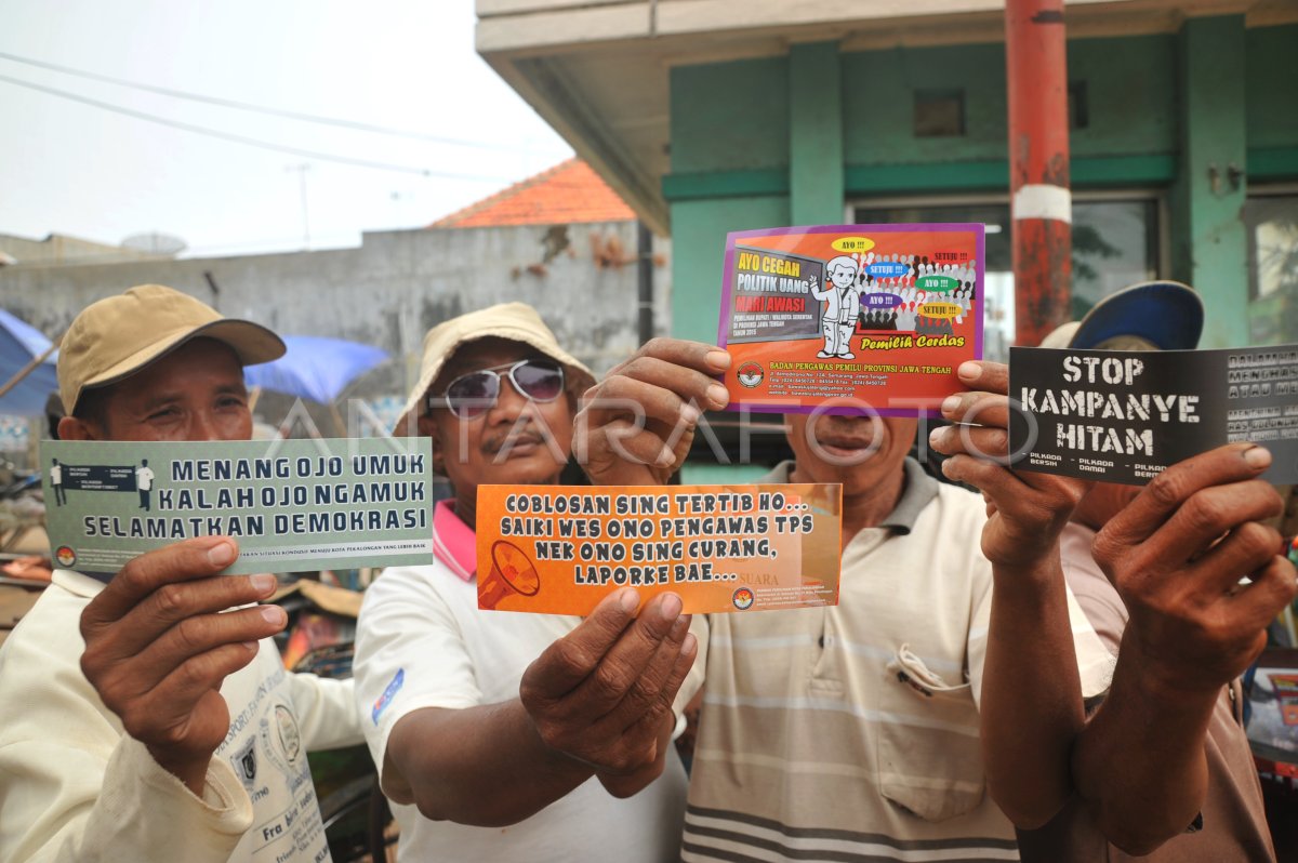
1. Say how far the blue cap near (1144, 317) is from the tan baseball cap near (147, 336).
101.7 centimeters
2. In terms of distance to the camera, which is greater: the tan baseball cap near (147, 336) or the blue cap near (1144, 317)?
the blue cap
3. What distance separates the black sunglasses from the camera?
101.3 centimeters
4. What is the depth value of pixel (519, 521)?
71.7 centimeters
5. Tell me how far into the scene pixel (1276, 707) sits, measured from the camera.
98.5 centimeters
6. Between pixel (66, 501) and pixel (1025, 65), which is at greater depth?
pixel (1025, 65)
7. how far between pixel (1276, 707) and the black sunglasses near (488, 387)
89.5 centimeters
